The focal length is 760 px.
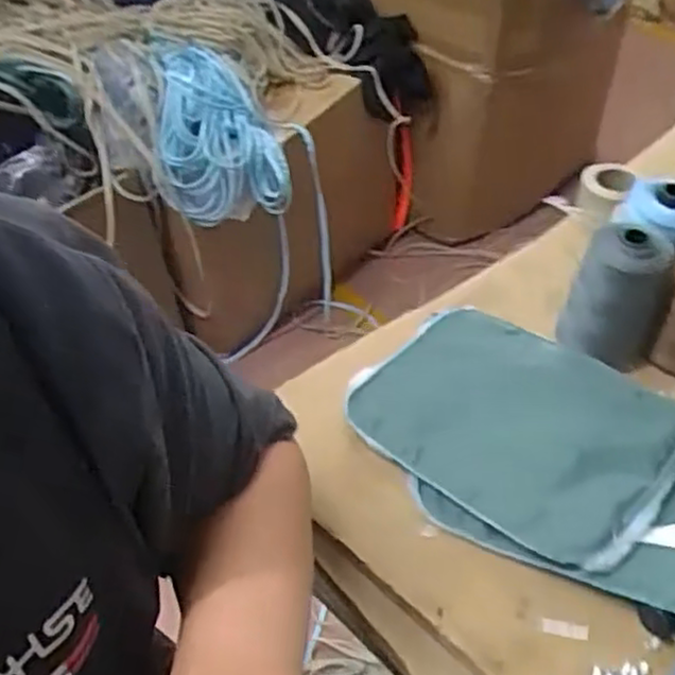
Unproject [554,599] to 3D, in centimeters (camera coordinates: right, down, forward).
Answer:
(14.2, 17.1, 48.9)

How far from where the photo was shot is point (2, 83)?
1.268m

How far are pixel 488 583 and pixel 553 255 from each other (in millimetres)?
349

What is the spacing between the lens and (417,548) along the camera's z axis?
1.693 feet

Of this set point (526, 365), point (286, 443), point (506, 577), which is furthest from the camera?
point (526, 365)

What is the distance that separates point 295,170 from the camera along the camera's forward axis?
1.440m

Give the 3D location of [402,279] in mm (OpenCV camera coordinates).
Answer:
(152, -135, 1761)

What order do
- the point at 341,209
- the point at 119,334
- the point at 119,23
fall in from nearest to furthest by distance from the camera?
the point at 119,334, the point at 119,23, the point at 341,209

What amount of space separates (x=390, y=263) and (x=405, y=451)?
1245 mm

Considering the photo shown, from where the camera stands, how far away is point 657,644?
0.467 metres

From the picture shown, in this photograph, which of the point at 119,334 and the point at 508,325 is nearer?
the point at 119,334

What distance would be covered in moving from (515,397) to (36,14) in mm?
1298

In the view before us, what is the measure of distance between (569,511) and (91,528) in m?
0.321

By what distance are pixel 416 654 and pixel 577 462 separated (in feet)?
0.562

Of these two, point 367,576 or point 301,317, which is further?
point 301,317

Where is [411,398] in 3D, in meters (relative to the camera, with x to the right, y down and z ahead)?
(0.058, 0.048, 0.595)

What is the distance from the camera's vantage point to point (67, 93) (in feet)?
4.126

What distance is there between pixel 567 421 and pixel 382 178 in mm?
1062

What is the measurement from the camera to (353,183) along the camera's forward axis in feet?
5.145

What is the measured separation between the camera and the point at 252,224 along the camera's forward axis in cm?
134.1

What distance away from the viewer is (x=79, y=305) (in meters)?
0.268

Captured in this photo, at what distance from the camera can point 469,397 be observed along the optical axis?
58.0cm

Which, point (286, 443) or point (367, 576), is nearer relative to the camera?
point (286, 443)
